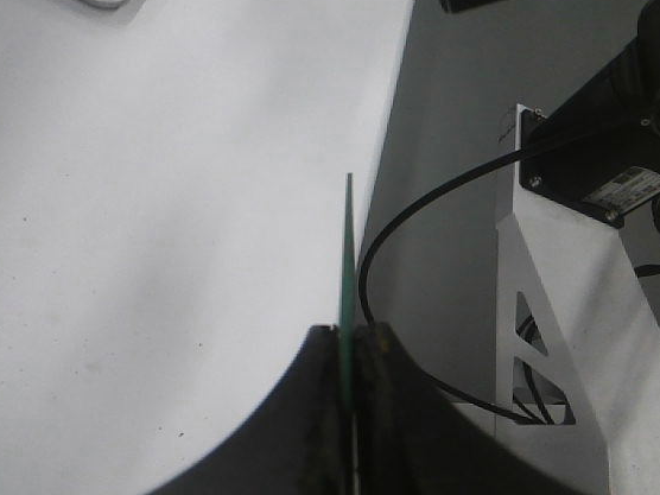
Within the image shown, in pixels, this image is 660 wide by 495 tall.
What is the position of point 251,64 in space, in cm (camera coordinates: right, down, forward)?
(-5.1, -11.8, 37.6)

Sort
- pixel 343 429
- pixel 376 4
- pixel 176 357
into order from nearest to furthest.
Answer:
pixel 343 429 < pixel 176 357 < pixel 376 4

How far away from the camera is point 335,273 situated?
32.8 cm

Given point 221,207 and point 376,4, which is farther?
point 376,4

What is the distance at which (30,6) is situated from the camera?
0.328 metres

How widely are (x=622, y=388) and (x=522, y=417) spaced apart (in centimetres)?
9.7

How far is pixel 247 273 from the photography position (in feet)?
1.007

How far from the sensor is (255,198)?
0.330 m

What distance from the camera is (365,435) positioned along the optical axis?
3.73 inches

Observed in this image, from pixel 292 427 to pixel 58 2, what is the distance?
0.340 meters

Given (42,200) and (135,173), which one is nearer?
(42,200)

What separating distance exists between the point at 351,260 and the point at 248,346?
15.1cm

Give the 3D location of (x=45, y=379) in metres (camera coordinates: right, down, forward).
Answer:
(-0.118, 0.055, 0.249)

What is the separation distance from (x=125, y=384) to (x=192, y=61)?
199 mm

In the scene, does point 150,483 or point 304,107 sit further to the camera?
point 304,107

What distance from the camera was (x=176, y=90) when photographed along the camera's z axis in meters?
0.342

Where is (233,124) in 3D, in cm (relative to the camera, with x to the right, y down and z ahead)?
(-5.8, -7.4, 34.8)

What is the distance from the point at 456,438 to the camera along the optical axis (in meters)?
0.077

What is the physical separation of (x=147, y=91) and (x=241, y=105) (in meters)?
0.055

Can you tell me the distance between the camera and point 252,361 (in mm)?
287

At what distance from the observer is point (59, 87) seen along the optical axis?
1.028 ft

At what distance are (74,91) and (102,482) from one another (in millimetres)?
198

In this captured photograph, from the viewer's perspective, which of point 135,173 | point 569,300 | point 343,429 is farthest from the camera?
point 569,300
